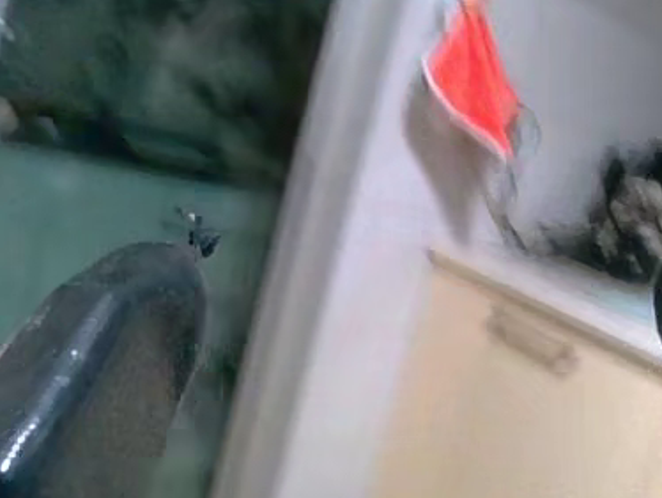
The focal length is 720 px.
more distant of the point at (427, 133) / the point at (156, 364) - The point at (427, 133)
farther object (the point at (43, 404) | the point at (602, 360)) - The point at (602, 360)
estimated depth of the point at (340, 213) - 120.3cm
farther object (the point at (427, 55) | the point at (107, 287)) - The point at (427, 55)
